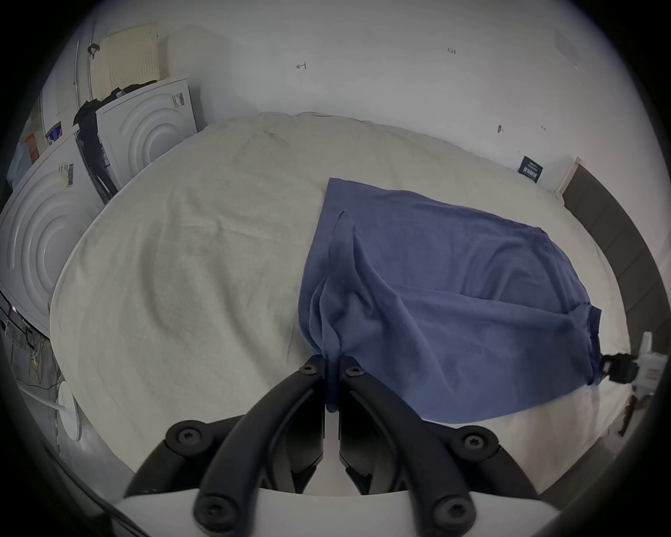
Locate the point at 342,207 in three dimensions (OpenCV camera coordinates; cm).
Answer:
(1.0, -9.0, 28.1)

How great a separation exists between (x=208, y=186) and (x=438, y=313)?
0.43m

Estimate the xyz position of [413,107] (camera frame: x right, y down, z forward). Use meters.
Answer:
(0.352, -0.738, 0.662)

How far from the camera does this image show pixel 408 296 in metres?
0.20

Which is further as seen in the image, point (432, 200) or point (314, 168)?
point (314, 168)

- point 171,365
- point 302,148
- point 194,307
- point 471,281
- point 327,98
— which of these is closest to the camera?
point 171,365

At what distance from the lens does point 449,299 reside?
7.78 inches

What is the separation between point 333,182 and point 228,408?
0.34 metres

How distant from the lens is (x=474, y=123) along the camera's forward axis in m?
0.62

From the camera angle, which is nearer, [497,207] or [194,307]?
[194,307]

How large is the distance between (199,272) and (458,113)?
1113mm

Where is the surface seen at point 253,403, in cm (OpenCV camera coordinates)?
(-7.1, 11.5, 13.8)

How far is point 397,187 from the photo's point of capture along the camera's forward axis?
341mm

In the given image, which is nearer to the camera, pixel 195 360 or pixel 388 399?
pixel 388 399

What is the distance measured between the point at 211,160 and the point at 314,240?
0.40 meters

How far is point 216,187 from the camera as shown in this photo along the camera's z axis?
31.0 cm

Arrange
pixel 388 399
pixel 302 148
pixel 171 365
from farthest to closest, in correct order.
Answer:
1. pixel 302 148
2. pixel 171 365
3. pixel 388 399

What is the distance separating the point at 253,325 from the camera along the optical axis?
0.18 m

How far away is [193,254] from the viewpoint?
0.724 ft

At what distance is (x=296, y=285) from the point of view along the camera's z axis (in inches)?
8.23

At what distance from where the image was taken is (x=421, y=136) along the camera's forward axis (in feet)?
2.20

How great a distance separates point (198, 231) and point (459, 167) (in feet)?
2.22

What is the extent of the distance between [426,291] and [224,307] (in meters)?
0.22
